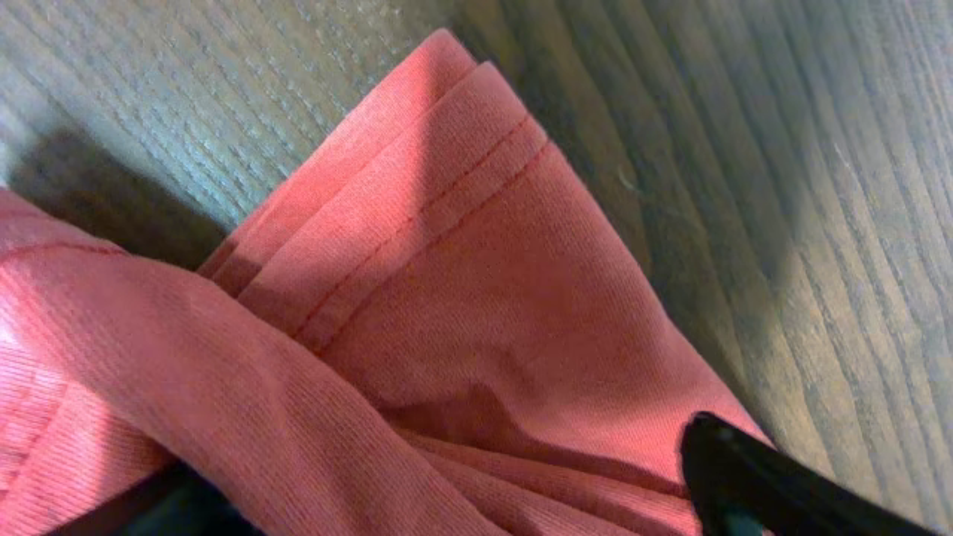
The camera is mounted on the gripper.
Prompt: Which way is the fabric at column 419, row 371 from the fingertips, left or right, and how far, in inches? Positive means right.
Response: -0.5

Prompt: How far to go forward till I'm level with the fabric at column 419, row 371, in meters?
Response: 0.014

